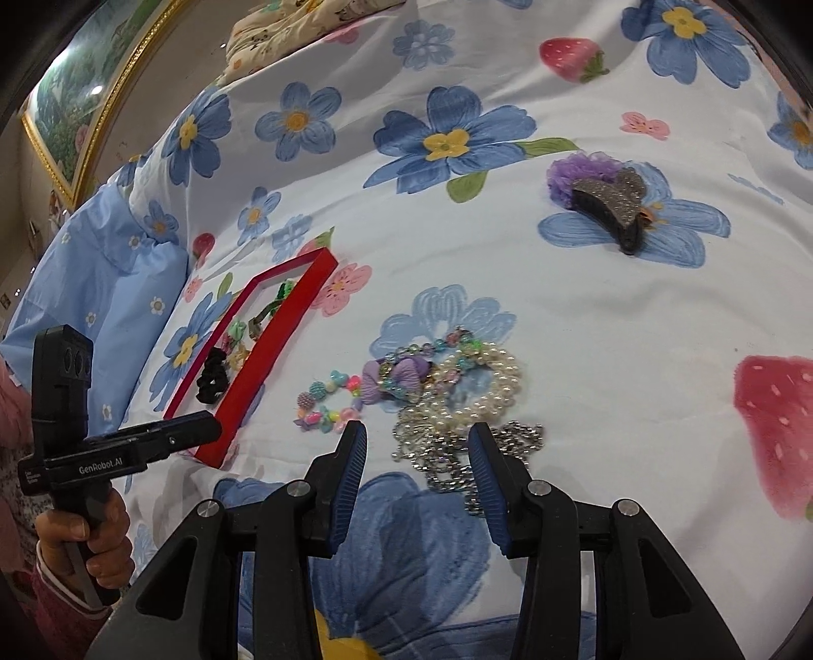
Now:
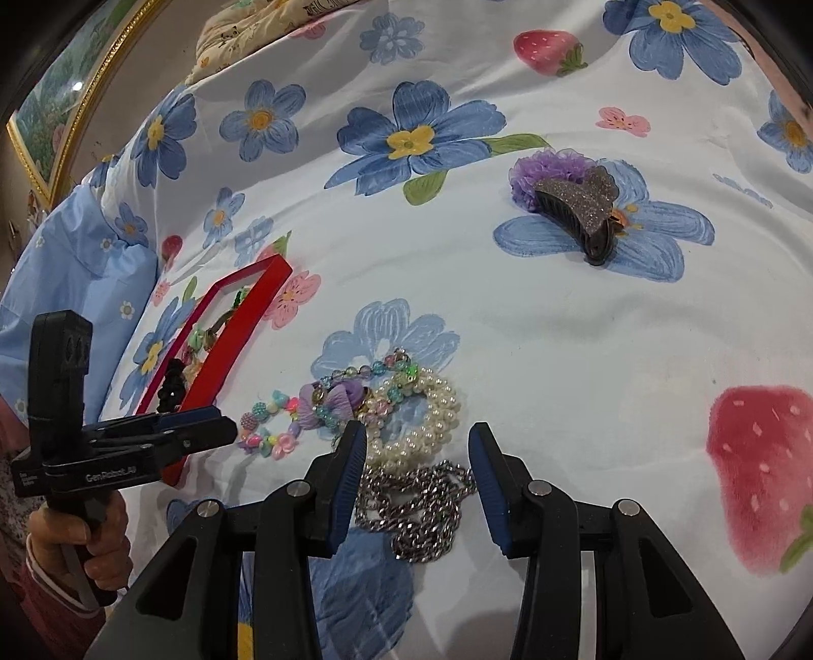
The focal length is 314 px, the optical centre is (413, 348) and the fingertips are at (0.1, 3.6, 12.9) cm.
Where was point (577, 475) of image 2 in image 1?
[629, 428]
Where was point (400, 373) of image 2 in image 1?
[467, 345]
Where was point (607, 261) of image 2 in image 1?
[639, 251]
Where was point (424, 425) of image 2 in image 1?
[491, 391]
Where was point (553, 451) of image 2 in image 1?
[607, 408]
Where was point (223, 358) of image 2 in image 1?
[271, 345]
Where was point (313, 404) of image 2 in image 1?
[379, 378]
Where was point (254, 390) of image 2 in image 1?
[309, 372]
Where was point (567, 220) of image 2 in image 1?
[602, 216]
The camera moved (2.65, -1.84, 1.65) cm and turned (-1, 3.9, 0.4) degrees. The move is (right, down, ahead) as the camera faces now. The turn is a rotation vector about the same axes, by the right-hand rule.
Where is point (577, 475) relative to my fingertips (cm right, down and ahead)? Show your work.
Match in image 1: (629, 428)
Lens distortion: noticeable, but triangulation still works here
Without the rotation = (629, 428) rotated by (1, -3.9, -0.4) degrees = (599, 418)
Parallax in y = 418 - 475 = -57 px
Pixels from centre = 418 - 348 = 70 px
Depth = (focal length * move down - pixels from centre * move ahead) / parallax = (314 * (-1.84) - 70 * 1.65) / (-57) = (-577.76 - 115.5) / (-57) = -693.26 / (-57) = 12.2 cm
Right of the camera ≈ 7.6 cm
Down from the camera ≈ 5.9 cm
Offset = (right, down, depth) - fingertips = (7.6, 5.9, 12.2) - (0.1, 3.6, 12.9) = (7.5, 2.3, -0.7) cm
Is that point where the fingertips would close? no
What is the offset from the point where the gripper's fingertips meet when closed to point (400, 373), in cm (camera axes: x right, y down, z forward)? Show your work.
Match in image 1: (467, 345)
Lens distortion: small
Without the rotation = (467, 345) rotated by (1, -3.9, -0.4) degrees = (445, 339)
Parallax in x = 445 - 400 = 45 px
Pixels from centre = 445 - 413 = 32 px
Depth = (focal length * move right - pixels from centre * move ahead) / parallax = (314 * 2.65 - 32 * 1.65) / 45 = (832.1 - 52.8) / 45 = 779.3 / 45 = 17.3 cm
Right of the camera = (x - centre x) * depth / focal length = (400 - 413) * 17.3 / 314 = -0.7 cm
Down from the camera = (y - centre y) * depth / focal length = (373 - 348) * 17.3 / 314 = 1.4 cm
Offset = (right, down, depth) - fingertips = (-0.7, 1.4, 17.3) - (0.1, 3.6, 12.9) = (-0.8, -2.2, 4.4) cm
Is that point where the fingertips would close? no
